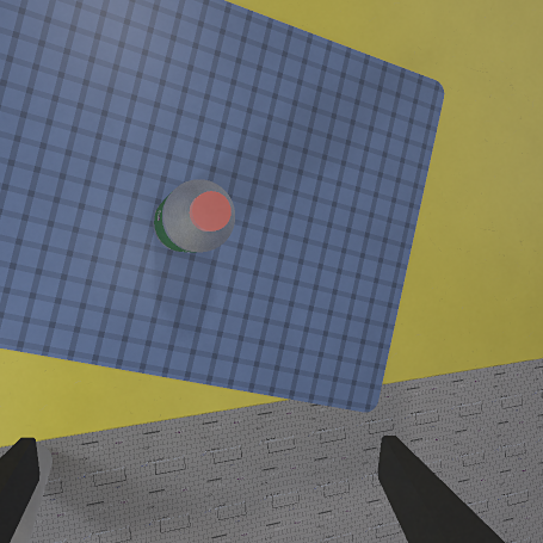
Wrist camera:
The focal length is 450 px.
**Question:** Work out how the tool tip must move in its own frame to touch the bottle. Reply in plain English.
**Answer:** 0.006 m to the left, 0.016 m up and 0.239 m forward from the fingertips.

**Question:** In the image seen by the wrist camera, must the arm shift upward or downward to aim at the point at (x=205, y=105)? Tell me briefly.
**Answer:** Up, in its own frame.

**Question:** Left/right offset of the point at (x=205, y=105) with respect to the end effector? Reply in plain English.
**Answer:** 0.004 m to the left to line up with the point at (x=205, y=105).

